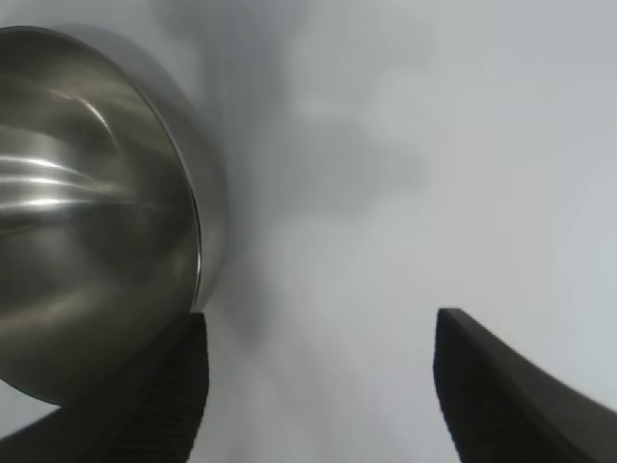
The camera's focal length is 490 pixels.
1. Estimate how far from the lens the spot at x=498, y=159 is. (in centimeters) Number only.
25.7
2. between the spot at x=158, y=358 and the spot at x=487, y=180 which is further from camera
spot at x=487, y=180
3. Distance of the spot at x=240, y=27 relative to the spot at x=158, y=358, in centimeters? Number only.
24.2
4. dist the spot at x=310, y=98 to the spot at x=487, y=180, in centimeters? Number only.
10.7
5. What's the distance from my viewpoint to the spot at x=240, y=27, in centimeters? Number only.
29.2
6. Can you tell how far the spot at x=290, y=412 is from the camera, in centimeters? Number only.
30.6
